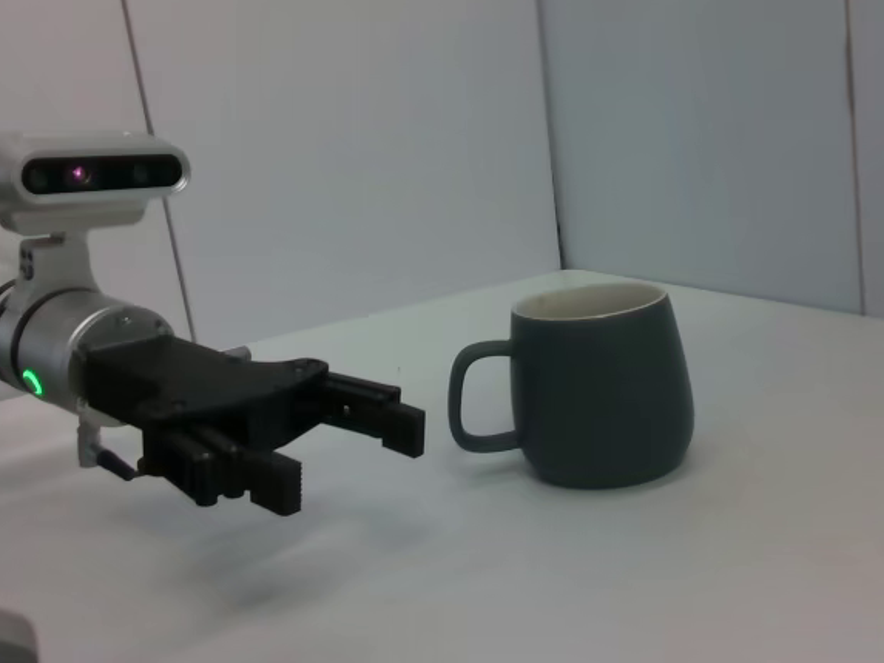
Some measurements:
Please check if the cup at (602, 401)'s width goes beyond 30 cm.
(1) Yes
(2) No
2
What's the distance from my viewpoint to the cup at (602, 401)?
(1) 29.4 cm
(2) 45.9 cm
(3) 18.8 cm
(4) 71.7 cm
2
